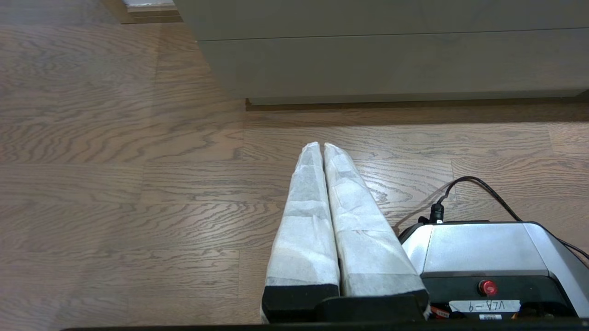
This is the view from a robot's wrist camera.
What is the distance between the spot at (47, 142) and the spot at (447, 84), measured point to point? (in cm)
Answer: 125 cm
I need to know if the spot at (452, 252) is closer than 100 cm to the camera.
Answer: yes
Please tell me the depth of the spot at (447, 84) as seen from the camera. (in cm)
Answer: 82 cm
